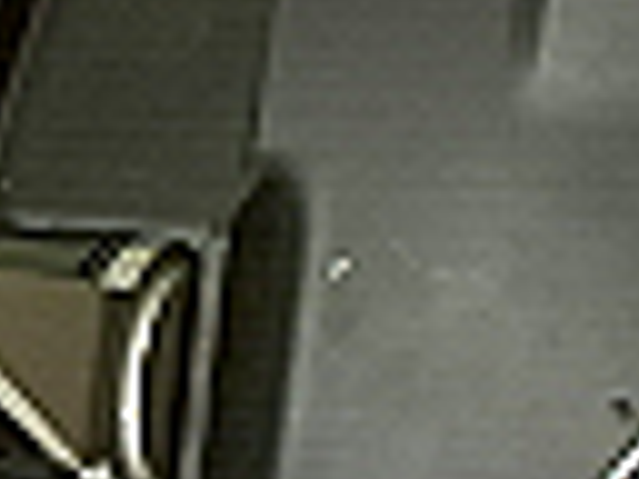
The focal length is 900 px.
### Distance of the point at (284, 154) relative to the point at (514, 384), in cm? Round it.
16 centimetres.

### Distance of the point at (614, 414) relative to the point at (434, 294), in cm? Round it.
9 centimetres.

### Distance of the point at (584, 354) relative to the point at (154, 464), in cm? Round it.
19 centimetres.

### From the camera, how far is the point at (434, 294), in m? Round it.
0.44 metres.

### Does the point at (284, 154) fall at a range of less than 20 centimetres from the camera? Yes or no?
No.

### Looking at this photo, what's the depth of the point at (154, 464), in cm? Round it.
39 centimetres.

